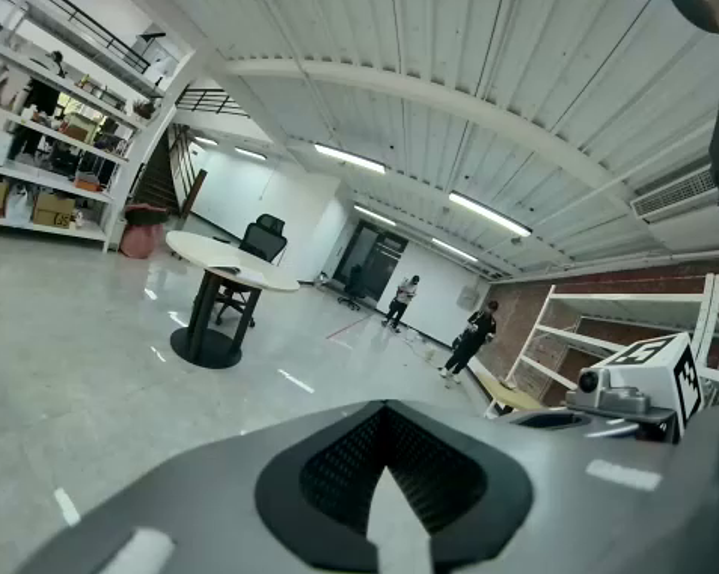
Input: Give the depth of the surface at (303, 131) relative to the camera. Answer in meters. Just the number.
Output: 3.708
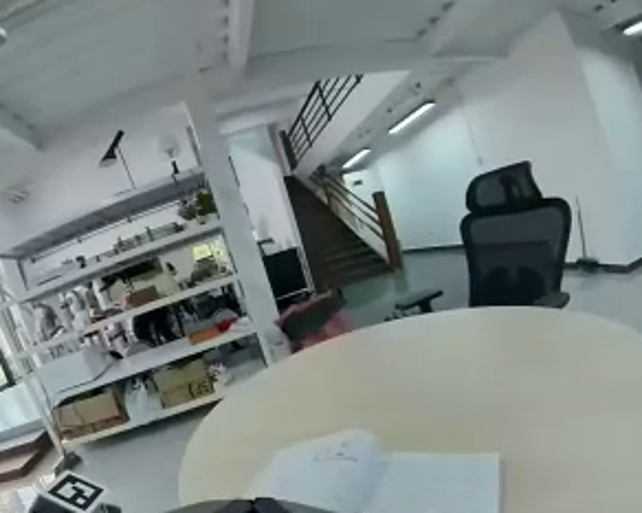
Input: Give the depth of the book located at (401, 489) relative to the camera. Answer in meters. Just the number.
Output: 0.342
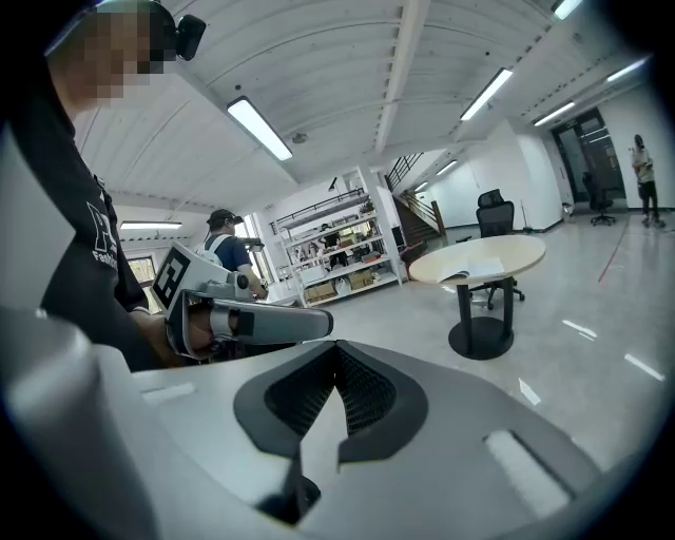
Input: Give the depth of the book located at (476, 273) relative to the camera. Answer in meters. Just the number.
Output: 0.626
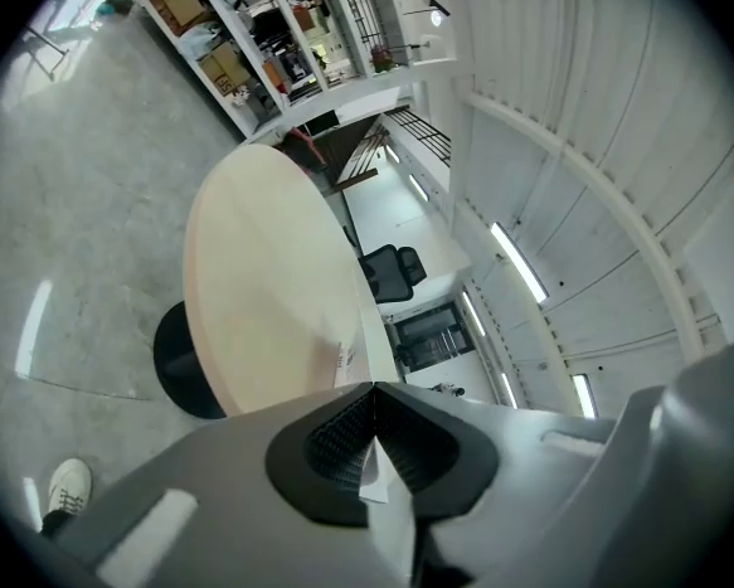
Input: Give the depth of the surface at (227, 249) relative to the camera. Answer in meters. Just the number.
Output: 0.172
